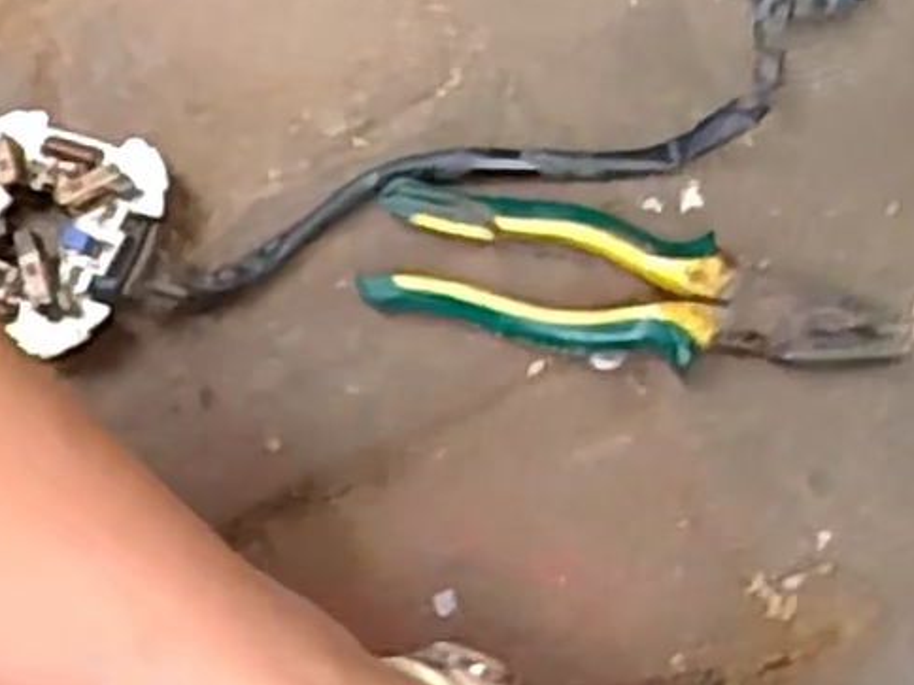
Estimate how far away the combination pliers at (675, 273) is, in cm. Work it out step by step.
Edges: (381, 206), (910, 325)
True span parallel to the image plane ≈ 19.6 cm
Span in pixels = √((910 − 381)² + (325 − 206)²) = 542 px
Focal length ≈ 1410 px
Depth = focal length × true span ÷ span in pixels = 1410 × 19.6 ÷ 542 = 51.0 cm
